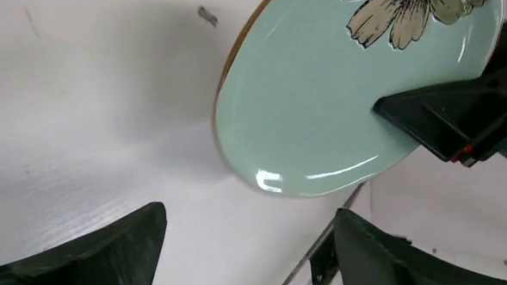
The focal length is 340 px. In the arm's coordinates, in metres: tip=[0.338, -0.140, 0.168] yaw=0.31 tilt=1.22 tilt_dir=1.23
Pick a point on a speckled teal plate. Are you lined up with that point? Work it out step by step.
Speckled teal plate: at (343, 37)
Spot straight below the gripper: (62, 192)
Offset right in the image ≈ 0.070 m
Offset up in the image ≈ 0.095 m
Image right, in the arm's axes = (cos(yaw), sin(yaw)) = (cos(0.31), sin(0.31)) = (0.952, 0.305)
Image up, in the arm's axes = (-sin(yaw), cos(yaw)) = (-0.305, 0.952)
Move = offset right × image right + offset up × image up = 0.070 × (0.952, 0.305) + 0.095 × (-0.305, 0.952) = (0.038, 0.112) m
Goal = tip + move = (0.338, -0.140) + (0.038, 0.112) = (0.376, -0.028) m
Distance to move = √(0.038² + 0.112²) = 0.118 m
Lined up (within 0.02 m)? 0.118 ≥ 0.02, so no
